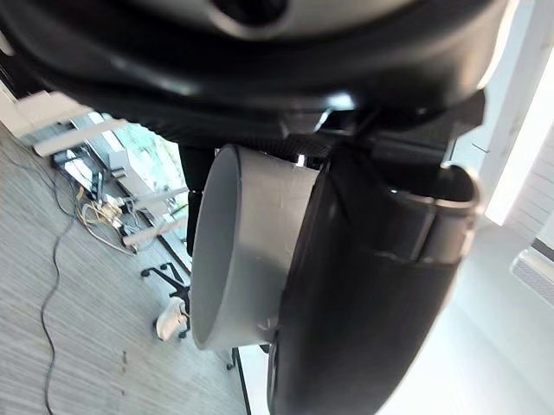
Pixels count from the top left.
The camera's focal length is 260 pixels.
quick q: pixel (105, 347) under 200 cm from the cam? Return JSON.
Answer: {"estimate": true}
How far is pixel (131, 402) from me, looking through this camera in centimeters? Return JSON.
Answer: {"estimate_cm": 126.0}
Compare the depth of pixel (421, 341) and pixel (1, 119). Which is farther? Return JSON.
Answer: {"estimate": "pixel (1, 119)"}
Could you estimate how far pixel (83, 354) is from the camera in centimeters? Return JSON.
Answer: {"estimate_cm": 111.1}
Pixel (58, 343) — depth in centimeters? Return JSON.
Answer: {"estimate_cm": 101.5}
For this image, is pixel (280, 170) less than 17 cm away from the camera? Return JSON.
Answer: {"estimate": true}
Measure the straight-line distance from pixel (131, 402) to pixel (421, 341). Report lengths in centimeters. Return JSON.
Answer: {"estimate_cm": 168.2}
